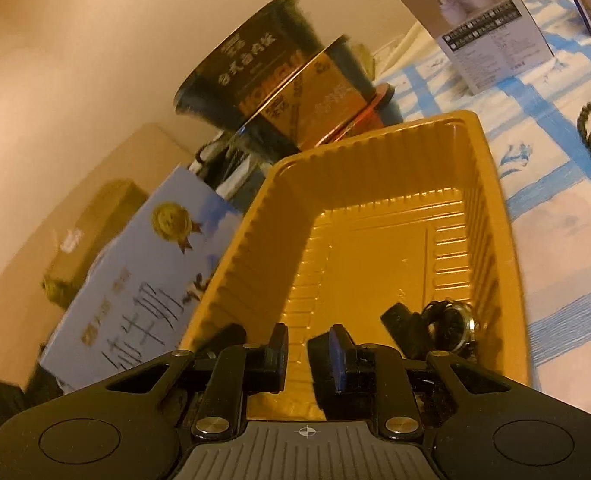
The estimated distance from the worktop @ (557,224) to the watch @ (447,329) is 10.8 centimetres.
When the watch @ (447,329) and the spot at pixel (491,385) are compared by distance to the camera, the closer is the spot at pixel (491,385).
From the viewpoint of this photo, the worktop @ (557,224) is 16.3 centimetres away.
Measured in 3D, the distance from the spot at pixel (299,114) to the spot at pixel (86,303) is 30.0 centimetres.
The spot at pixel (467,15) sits 27.1 centimetres from the camera.
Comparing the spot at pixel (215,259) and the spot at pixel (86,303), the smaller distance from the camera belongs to the spot at pixel (86,303).
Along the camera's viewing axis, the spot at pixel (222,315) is 23.5 centimetres out.
